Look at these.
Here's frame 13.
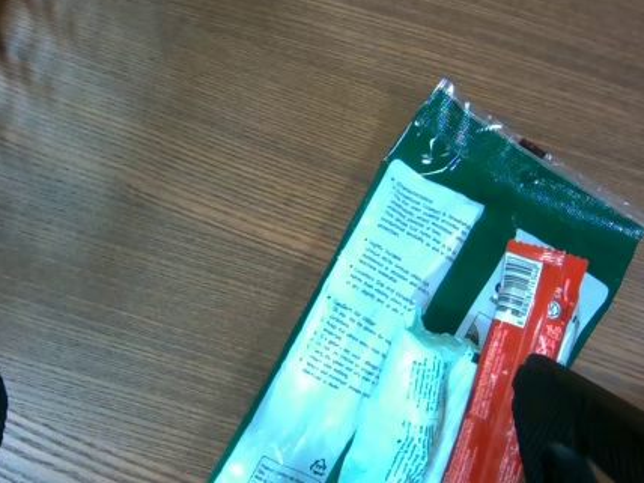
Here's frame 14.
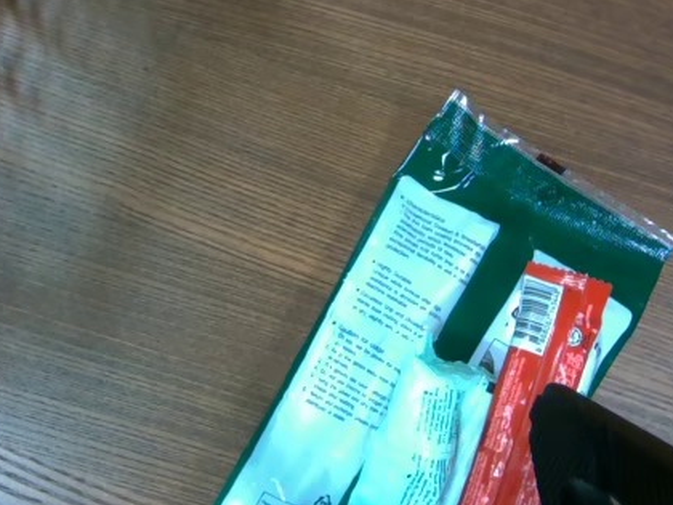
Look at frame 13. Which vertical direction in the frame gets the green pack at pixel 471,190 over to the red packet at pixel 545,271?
down
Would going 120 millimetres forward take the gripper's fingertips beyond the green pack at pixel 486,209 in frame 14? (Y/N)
N
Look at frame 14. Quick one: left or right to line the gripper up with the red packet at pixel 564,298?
right
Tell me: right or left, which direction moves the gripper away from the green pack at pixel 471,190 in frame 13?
left
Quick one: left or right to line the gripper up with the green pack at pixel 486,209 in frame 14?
right
